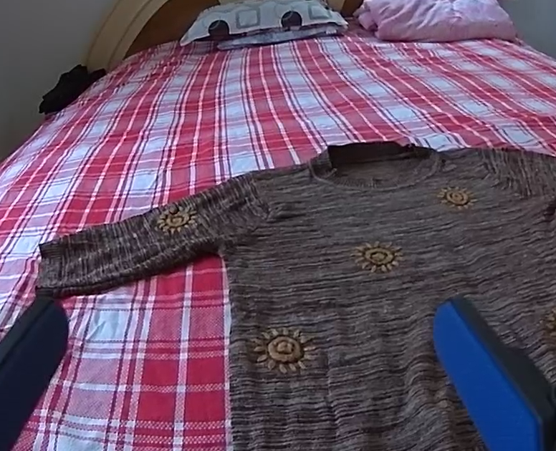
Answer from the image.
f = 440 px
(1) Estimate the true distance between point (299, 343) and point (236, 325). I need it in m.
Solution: It comes to 0.062 metres.
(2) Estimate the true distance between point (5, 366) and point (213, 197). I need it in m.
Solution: It comes to 0.547 metres.
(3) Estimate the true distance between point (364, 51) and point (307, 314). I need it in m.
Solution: It comes to 1.131 metres.
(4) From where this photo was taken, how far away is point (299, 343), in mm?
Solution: Approximately 385 millimetres.
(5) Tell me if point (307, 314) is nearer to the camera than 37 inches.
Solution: yes
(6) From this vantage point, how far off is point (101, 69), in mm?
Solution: It's 1868 millimetres away.
